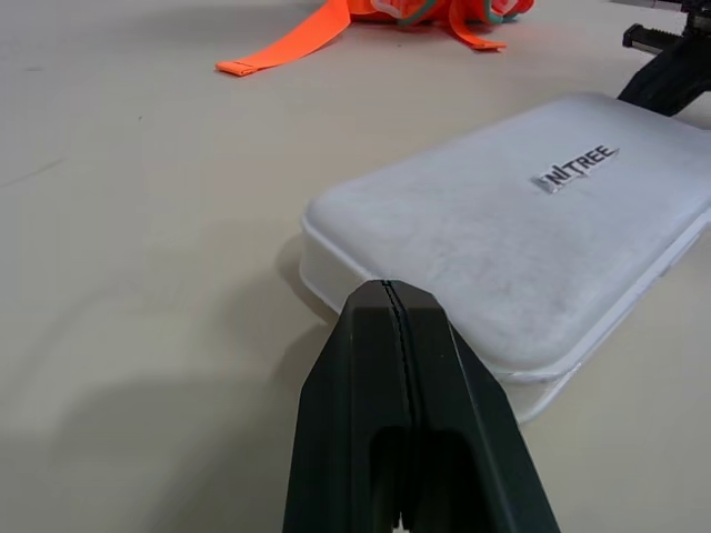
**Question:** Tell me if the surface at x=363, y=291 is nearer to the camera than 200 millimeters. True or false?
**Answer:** true

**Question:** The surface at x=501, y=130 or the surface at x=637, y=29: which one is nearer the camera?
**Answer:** the surface at x=501, y=130

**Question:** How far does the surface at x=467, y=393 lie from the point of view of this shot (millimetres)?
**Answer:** about 62 millimeters

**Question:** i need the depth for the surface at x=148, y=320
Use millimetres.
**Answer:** about 132 millimeters

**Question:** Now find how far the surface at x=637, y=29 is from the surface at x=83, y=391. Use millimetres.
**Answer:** about 370 millimeters

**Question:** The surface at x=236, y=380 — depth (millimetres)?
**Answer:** about 119 millimeters

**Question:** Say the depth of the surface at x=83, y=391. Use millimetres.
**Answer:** about 115 millimeters

